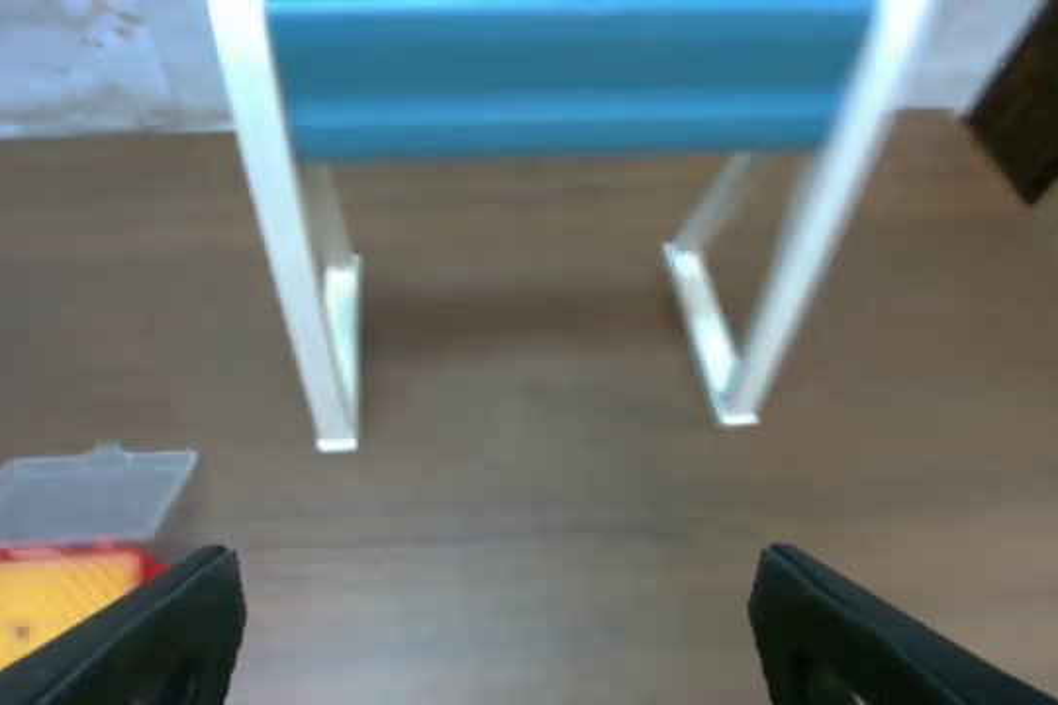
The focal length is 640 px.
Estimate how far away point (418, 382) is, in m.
0.474
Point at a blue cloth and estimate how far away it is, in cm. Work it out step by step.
Position in the image: (424, 79)
Opposite edges: (281, 80), (845, 80)
Size in the image = 845 − 281 = 564 px
True size ≈ 25.0 cm
Depth = focal length × true size / size in the image = 640 × 25.0 / 564 = 28.4 cm
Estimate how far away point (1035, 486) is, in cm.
45.2
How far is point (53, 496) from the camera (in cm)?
39.6
